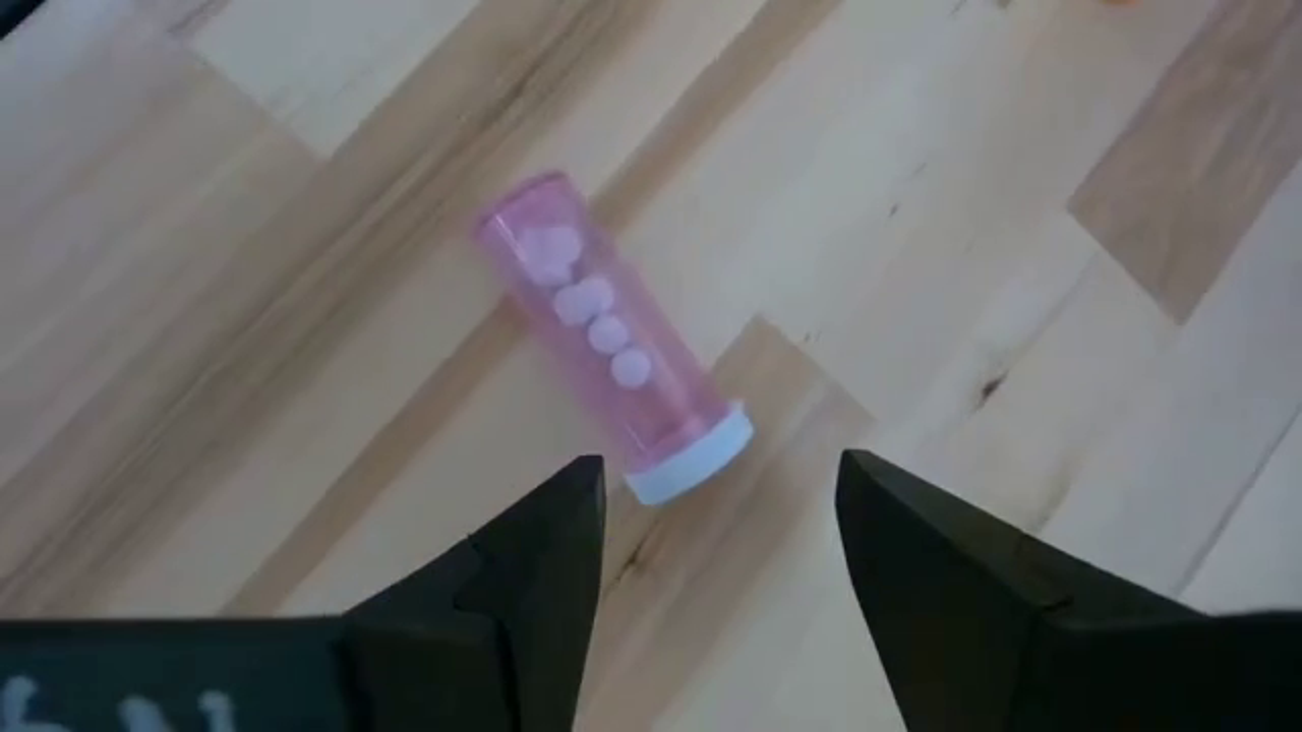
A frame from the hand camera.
- the pink bottle @ (680, 434) tip-to-tip length (mm): 70
- the pink bottle @ (680, 434) observed depth (mm): 121
- width across the pink bottle @ (680, 434) (mm): 23
